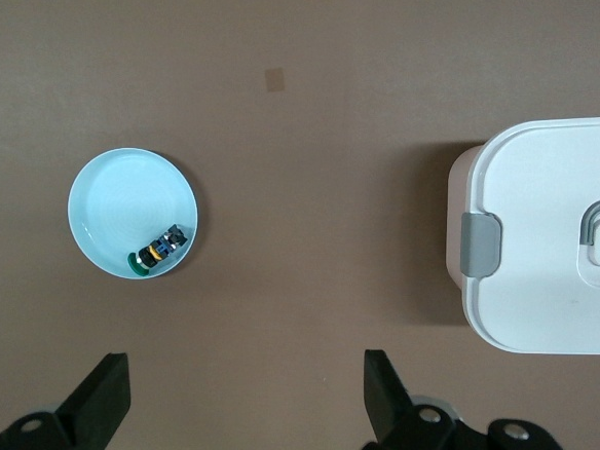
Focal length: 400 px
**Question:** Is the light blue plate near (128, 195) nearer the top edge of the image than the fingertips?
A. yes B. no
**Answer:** A. yes

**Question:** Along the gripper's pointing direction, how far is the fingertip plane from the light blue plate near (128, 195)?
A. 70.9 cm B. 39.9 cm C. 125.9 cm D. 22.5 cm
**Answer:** B. 39.9 cm

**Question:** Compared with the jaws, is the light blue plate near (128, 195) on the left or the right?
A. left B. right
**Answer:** A. left

